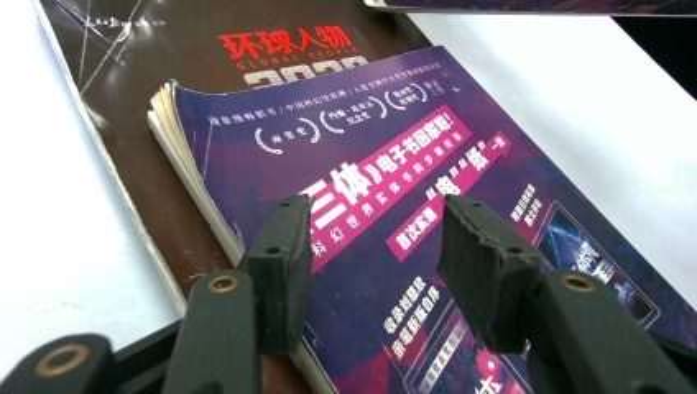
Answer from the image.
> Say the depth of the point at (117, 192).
0.126 meters
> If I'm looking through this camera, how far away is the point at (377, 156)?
0.162 meters
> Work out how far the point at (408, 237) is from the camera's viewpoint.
0.145 meters
